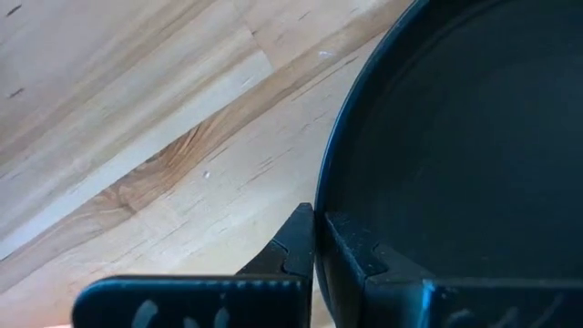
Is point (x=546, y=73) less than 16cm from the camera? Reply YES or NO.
YES
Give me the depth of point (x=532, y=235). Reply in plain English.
Depth: 13.4cm.
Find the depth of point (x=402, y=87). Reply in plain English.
Maybe 11.3cm.
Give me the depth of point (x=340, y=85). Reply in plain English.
The depth is 11.4cm.
